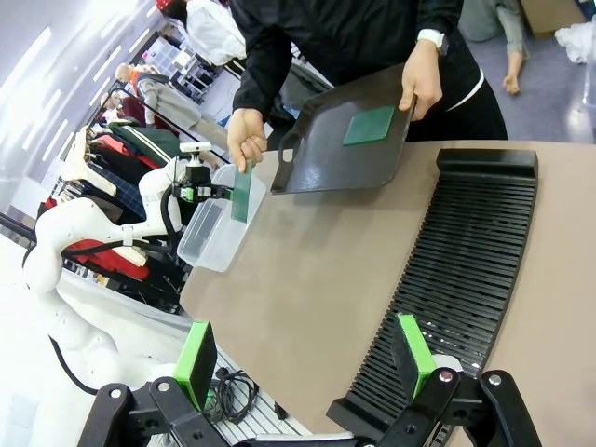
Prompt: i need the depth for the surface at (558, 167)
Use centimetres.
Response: Approximately 40.1 cm.

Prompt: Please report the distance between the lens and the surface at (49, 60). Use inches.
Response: Approximately 120.5 in.

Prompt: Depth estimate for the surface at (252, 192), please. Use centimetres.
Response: Approximately 96.1 cm.

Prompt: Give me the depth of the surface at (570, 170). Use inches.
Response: Approximately 15.1 in.

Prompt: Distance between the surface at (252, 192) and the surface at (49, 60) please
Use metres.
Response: Approximately 4.259 m.

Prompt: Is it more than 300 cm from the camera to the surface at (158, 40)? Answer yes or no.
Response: Yes.

